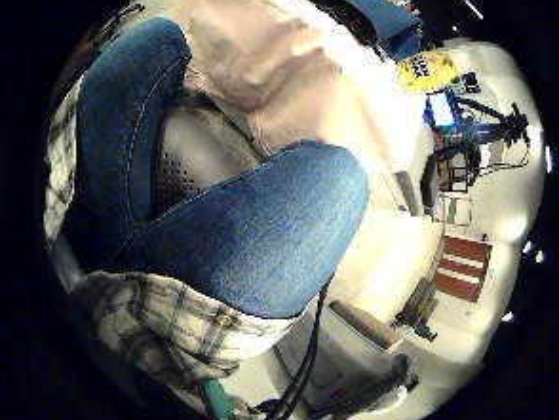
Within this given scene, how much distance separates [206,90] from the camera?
34.1 cm

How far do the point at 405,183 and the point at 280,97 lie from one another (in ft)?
1.037

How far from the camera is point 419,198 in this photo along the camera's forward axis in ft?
0.732

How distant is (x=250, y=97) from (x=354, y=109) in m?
0.270

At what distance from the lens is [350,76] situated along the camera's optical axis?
0.411 ft

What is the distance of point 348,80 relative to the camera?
0.429ft

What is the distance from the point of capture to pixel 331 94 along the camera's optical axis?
16.7cm

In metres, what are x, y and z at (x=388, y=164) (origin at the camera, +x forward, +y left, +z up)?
(0.196, -0.187, 0.075)

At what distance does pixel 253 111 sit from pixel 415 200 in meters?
0.484

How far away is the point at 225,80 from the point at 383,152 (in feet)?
1.323

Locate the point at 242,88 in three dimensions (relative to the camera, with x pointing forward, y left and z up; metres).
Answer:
(0.266, 0.095, 0.288)

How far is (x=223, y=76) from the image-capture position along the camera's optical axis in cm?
25.5

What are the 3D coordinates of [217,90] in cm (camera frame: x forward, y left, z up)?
(33.0, 19.9, 36.1)

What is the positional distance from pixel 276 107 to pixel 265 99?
0.039m

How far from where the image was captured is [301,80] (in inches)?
7.20

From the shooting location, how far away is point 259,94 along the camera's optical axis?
0.878 feet

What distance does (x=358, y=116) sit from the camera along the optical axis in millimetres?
170
